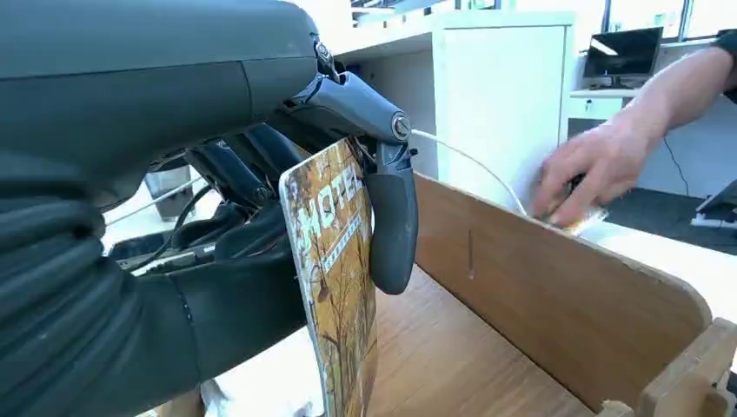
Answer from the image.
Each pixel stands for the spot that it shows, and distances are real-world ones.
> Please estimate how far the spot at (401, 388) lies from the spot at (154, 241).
47.9 cm
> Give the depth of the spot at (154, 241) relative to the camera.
52.8 cm
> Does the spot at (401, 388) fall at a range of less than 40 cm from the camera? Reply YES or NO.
YES
